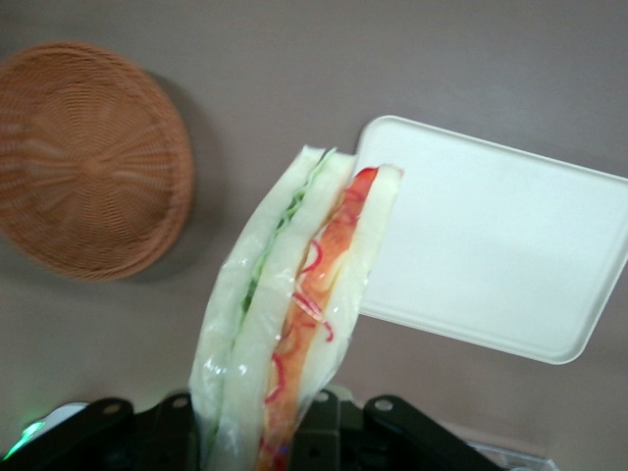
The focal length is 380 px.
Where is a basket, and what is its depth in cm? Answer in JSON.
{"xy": [83, 158], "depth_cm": 51.5}
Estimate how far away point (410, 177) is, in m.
0.50
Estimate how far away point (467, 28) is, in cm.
45.5
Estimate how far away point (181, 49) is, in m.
0.48
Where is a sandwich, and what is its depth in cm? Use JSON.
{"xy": [291, 325], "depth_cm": 12.6}
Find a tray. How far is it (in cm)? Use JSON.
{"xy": [491, 246], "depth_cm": 50.8}
